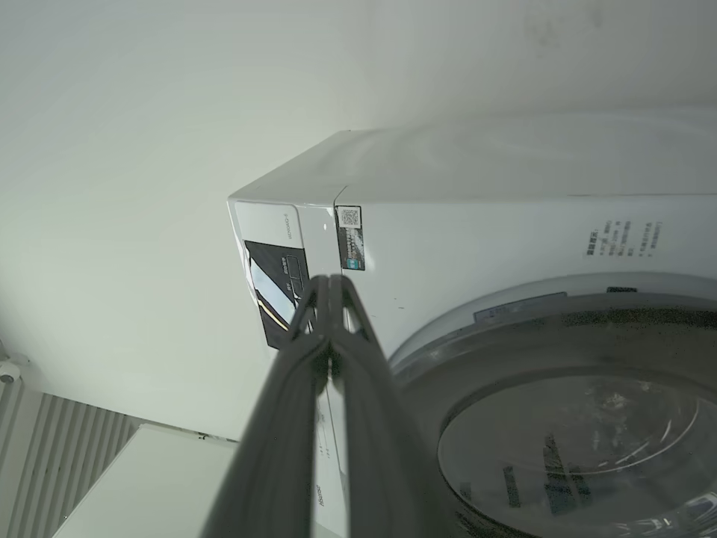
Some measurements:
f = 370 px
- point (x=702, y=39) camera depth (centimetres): 68.5
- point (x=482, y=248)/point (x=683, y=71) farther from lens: point (x=683, y=71)
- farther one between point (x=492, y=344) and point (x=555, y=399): point (x=555, y=399)
